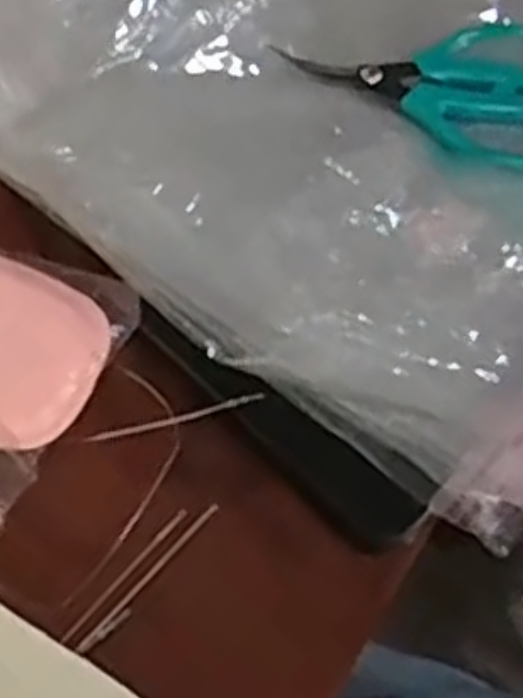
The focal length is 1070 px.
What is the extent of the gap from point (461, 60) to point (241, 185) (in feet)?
0.44

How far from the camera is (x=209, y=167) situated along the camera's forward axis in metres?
0.47

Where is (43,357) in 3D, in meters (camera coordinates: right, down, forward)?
(-0.090, 0.003, 0.439)

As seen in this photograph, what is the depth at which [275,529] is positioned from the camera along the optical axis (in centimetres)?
41.9

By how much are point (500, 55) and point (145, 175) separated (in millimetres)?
182

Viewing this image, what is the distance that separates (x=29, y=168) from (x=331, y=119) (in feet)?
0.47

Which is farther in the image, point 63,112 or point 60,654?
point 63,112

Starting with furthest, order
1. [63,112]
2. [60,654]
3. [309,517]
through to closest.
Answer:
1. [63,112]
2. [309,517]
3. [60,654]

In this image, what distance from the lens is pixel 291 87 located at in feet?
1.68

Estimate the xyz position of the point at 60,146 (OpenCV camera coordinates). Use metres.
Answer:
(-0.089, -0.089, 0.465)

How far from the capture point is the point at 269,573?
0.41m

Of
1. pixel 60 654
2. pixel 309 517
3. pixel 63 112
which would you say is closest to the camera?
pixel 60 654

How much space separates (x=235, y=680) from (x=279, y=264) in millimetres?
156

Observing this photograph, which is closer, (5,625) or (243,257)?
(5,625)

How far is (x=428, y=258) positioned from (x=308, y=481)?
3.88 inches

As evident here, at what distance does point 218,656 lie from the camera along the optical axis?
0.39m

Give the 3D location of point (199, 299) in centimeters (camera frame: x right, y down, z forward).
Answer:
(-2.4, -1.9, 41.7)

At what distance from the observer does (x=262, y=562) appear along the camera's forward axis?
0.41 meters

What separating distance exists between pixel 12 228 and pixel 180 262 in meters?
0.09

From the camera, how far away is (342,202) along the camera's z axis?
458 millimetres

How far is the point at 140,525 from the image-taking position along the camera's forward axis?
0.41 m

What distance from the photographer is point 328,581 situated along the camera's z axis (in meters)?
0.41

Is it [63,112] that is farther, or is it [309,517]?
[63,112]
